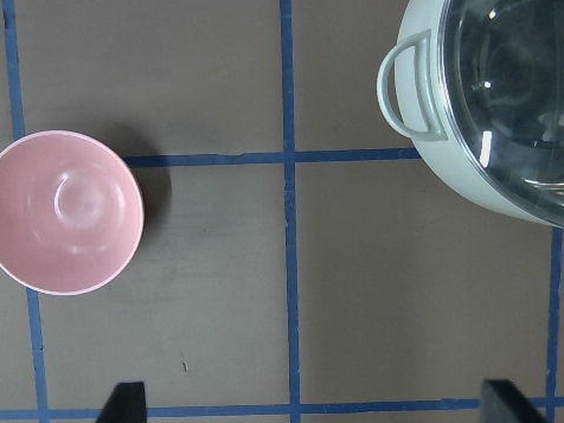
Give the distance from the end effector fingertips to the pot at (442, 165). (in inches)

11.7 in

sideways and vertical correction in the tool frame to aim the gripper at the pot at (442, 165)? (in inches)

4.8 in right, then 2.1 in up

